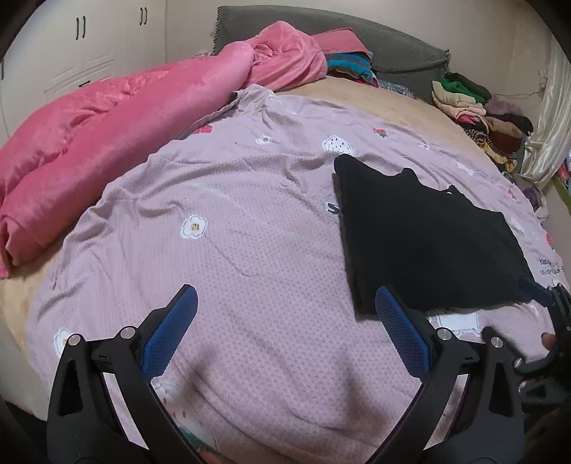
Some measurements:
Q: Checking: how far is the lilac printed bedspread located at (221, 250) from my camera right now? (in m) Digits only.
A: 0.223
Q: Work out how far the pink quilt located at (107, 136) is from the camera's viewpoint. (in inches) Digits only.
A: 9.8
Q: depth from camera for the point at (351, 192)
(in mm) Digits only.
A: 262
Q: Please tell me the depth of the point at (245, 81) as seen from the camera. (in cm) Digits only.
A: 63.1
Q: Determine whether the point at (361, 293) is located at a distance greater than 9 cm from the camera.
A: Yes
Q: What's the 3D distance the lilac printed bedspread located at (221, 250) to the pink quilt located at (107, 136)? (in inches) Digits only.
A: 11.3
